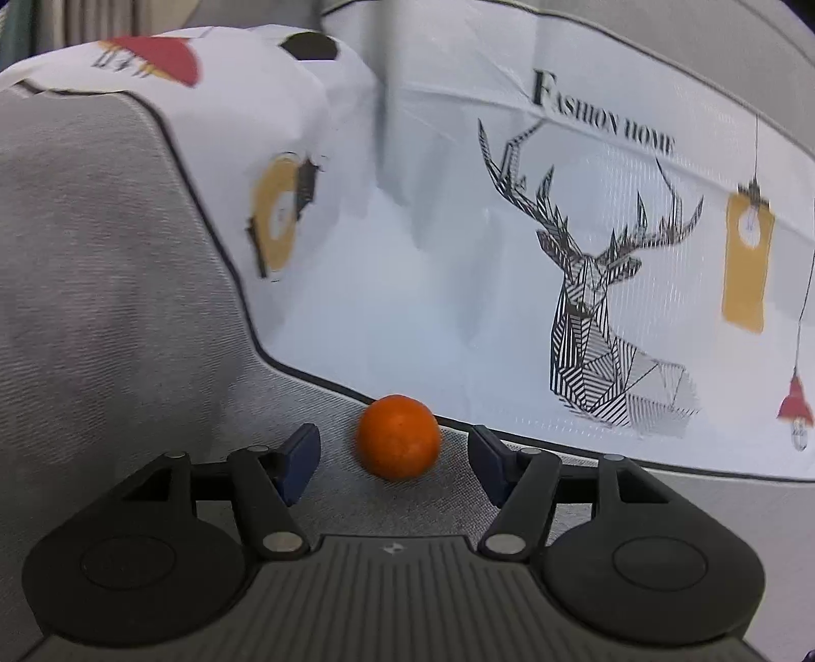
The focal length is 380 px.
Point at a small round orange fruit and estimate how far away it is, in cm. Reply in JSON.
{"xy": [397, 433], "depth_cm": 15.5}
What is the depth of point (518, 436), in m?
0.19
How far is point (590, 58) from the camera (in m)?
0.19
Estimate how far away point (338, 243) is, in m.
0.24
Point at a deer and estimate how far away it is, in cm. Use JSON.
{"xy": [601, 376], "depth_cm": 21.2}
